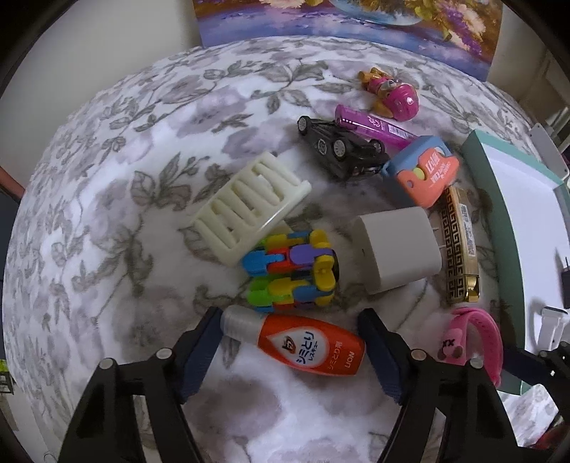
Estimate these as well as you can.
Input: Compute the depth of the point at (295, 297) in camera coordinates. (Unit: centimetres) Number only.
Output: 9.4
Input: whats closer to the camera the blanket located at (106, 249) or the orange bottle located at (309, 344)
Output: orange bottle
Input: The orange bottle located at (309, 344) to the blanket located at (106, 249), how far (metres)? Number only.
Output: 0.171
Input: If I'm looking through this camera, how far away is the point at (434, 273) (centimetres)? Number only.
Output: 10.1
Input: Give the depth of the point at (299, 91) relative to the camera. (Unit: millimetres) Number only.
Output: 171
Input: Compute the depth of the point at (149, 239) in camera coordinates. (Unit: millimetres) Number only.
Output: 136
